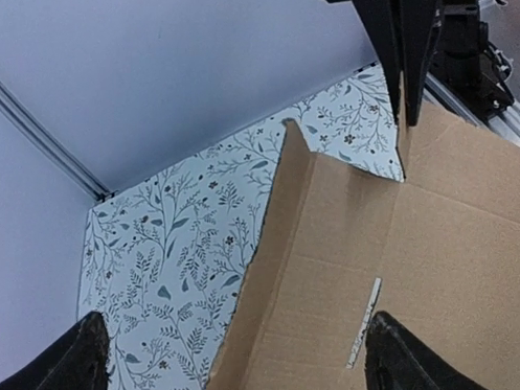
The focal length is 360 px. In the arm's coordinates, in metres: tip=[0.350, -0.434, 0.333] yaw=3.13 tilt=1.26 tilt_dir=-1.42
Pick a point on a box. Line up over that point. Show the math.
Box: pixel (466, 243)
Going straight down, the gripper lands at: (331, 381)
Gap right in the picture ~ 0.102 m
Gap up in the picture ~ 0.070 m
Picture right, in the arm's axes = (cos(yaw), sin(yaw)) = (cos(3.13), sin(3.13)) = (-1.000, 0.012)
Picture up, in the arm's axes = (-sin(yaw), cos(yaw)) = (-0.012, -1.000)
Move = gap right * picture right + gap up * picture up = 0.102 * (-1.000, 0.012) + 0.070 * (-0.012, -1.000) = (-0.103, -0.069) m
Goal = tip + move = (0.350, -0.434) + (-0.103, -0.069) = (0.247, -0.503) m
Distance to move = sqrt((-0.103)**2 + (-0.069)**2) = 0.124 m
Lined up before moving (within 0.02 m)? 0.124 >= 0.02, so no
